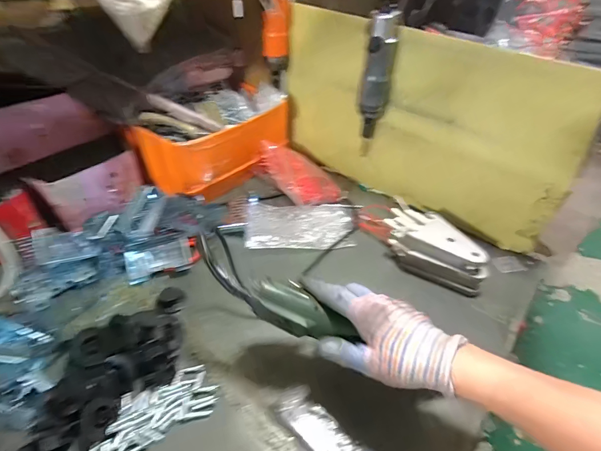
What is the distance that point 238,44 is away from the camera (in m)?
0.648

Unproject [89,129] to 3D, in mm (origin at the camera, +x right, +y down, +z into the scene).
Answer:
(-342, -156, 557)

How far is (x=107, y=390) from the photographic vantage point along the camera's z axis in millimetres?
342

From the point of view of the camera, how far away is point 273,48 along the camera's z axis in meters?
0.581

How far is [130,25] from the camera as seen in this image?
404mm

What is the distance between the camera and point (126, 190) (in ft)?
1.889

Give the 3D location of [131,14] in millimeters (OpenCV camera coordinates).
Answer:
(-194, -242, 394)

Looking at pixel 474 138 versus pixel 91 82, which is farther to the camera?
pixel 91 82

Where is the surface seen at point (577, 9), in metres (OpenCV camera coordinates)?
(0.337, -0.263, 0.418)

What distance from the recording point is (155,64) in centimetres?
62.6

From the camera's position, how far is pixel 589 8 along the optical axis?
0.410m

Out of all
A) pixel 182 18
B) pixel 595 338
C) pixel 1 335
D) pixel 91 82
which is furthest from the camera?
pixel 595 338

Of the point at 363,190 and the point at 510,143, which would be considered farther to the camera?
the point at 363,190

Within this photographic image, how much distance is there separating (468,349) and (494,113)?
0.302m

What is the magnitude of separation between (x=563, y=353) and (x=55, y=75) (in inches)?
68.04

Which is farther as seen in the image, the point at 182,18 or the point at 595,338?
the point at 595,338

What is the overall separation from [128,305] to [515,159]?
0.547 meters

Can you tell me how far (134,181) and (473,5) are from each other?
1058 mm

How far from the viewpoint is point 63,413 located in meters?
0.322

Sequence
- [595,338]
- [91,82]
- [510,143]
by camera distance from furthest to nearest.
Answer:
1. [595,338]
2. [91,82]
3. [510,143]

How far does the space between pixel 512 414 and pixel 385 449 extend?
0.124 metres

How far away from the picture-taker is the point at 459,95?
1.499ft

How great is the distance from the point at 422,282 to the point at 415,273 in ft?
0.053
